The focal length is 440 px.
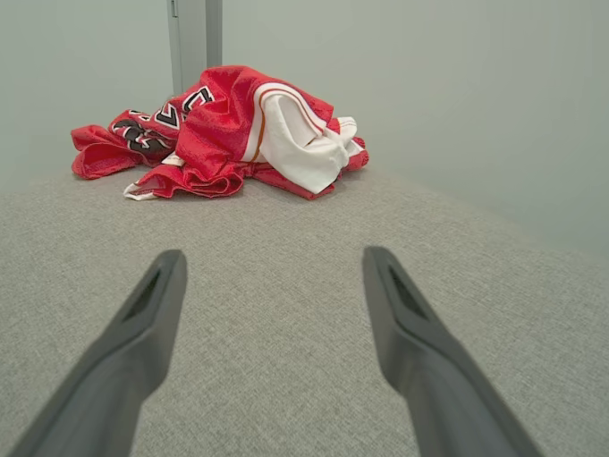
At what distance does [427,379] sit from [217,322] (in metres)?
0.20

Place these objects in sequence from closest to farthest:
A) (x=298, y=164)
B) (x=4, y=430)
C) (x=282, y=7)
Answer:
(x=4, y=430) → (x=298, y=164) → (x=282, y=7)

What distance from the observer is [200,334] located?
0.26 meters

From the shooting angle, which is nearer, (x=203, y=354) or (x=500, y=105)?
(x=203, y=354)

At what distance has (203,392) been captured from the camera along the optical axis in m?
0.23

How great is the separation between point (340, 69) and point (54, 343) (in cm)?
75.2

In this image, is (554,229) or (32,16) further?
(32,16)

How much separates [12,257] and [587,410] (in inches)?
14.87

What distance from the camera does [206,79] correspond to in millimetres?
429

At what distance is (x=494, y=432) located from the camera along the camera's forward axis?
0.07 m

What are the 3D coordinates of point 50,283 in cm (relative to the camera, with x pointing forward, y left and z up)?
(28.9, 17.6, -3.8)

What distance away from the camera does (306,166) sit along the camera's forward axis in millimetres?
389

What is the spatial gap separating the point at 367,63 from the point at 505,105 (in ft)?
0.85

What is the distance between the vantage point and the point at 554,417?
0.753ft

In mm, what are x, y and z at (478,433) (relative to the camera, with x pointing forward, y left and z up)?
(67, -25, -30)

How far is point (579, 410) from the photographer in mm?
235

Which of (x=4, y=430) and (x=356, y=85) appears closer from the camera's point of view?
(x=4, y=430)

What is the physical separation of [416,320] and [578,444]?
189mm

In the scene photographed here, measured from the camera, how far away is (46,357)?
239 mm

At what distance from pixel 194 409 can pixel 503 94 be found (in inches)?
25.21

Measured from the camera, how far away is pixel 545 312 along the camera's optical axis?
0.30 m

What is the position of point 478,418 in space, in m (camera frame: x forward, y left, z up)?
(0.069, -0.026, -0.028)

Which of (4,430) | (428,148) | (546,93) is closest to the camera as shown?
(4,430)
